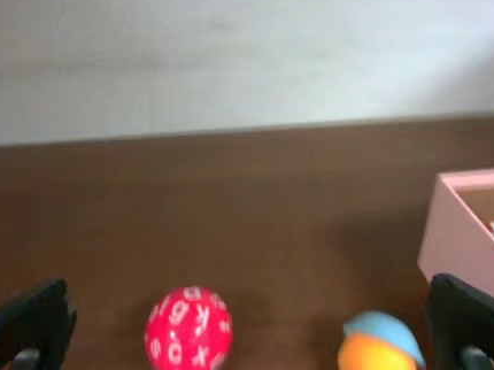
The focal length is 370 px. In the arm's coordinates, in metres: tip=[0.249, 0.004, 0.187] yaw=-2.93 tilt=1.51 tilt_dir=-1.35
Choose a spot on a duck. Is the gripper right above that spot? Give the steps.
Duck: pixel (380, 342)
Where the gripper would land: below the picture
Gap right in the picture ~ 0.074 m
Gap up in the picture ~ 0.083 m
Picture right, in the arm's axes = (cos(yaw), sin(yaw)) = (cos(-2.93), sin(-2.93)) = (-0.978, -0.210)
Picture up, in the arm's axes = (-sin(yaw), cos(yaw)) = (0.210, -0.978)
Move = gap right * picture right + gap up * picture up = 0.074 * (-0.978, -0.210) + 0.083 * (0.210, -0.978) = (-0.055, -0.097) m
Target = tip + move = (0.249, 0.004) + (-0.055, -0.097) = (0.194, -0.093) m
Length of the move = sqrt((-0.055)**2 + (-0.097)**2) = 0.112 m
Lined up (within 0.02 m)? 0.112 >= 0.02, so no
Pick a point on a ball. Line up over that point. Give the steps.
Ball: pixel (188, 326)
Where the gripper would land: below the picture
Gap right in the picture ~ -0.049 m
Gap up in the picture ~ 0.091 m
Picture right, in the arm's axes = (cos(yaw), sin(yaw)) = (cos(-2.93), sin(-2.93)) = (-0.978, -0.210)
Picture up, in the arm's axes = (-sin(yaw), cos(yaw)) = (0.210, -0.978)
Move = gap right * picture right + gap up * picture up = -0.049 * (-0.978, -0.210) + 0.091 * (0.210, -0.978) = (0.067, -0.079) m
Target = tip + move = (0.249, 0.004) + (0.067, -0.079) = (0.316, -0.075) m
Length of the move = sqrt(0.067**2 + (-0.079)**2) = 0.104 m
Lined up before moving (within 0.02 m)? 0.104 >= 0.02, so no
